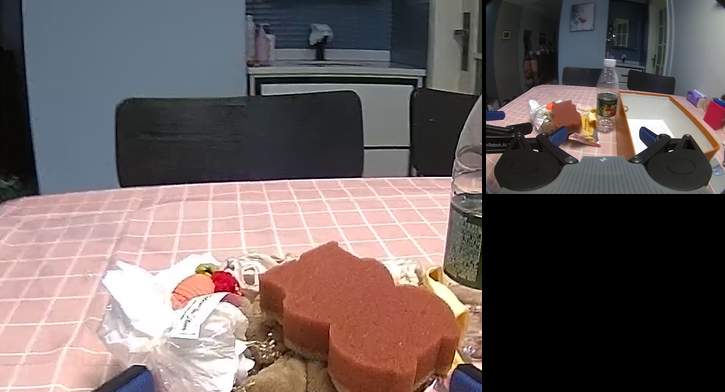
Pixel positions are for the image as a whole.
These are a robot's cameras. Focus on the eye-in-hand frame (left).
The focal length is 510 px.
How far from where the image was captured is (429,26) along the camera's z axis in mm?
2069

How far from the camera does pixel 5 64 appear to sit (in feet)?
11.37

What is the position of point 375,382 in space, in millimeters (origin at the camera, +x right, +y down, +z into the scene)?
(70, 97, 248)

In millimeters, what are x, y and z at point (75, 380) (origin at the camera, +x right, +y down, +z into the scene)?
(-127, 134, 351)

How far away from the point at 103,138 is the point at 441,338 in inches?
79.23

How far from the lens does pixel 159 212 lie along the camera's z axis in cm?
67.5

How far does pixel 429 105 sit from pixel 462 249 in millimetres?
628

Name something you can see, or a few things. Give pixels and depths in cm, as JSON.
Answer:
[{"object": "crumpled white plastic bag", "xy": [180, 332], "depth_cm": 28.9}, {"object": "pink checked tablecloth", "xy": [25, 272], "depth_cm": 53.3}, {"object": "reddish-brown sponge", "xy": [357, 323], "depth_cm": 27.5}]

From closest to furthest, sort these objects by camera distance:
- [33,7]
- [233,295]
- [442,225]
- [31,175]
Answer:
1. [233,295]
2. [442,225]
3. [33,7]
4. [31,175]

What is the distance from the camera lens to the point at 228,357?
0.958 ft

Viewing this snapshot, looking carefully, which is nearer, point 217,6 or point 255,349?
point 255,349

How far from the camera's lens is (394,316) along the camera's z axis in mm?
276

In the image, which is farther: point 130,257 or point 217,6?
point 217,6

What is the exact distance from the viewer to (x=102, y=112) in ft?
6.83

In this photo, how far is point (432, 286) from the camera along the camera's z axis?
335 mm

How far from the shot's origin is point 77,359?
377mm

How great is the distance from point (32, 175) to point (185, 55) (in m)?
2.03

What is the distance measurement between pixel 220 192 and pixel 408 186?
0.28 meters
